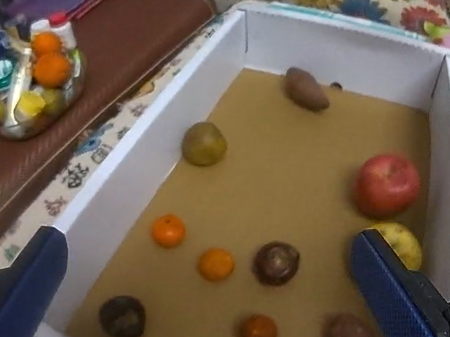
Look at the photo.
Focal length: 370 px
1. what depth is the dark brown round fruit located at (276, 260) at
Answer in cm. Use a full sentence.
The estimated depth of the dark brown round fruit located at (276, 260) from the camera is 31.4 centimeters.
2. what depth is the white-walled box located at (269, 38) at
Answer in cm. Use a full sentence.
The estimated depth of the white-walled box located at (269, 38) from the camera is 51.7 centimeters.
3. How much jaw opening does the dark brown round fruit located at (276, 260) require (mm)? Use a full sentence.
Measured across, the dark brown round fruit located at (276, 260) comes to 41 millimeters.
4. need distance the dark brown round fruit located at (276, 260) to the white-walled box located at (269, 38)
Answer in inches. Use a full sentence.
The vector from the dark brown round fruit located at (276, 260) to the white-walled box located at (269, 38) has a length of 12.7 inches.
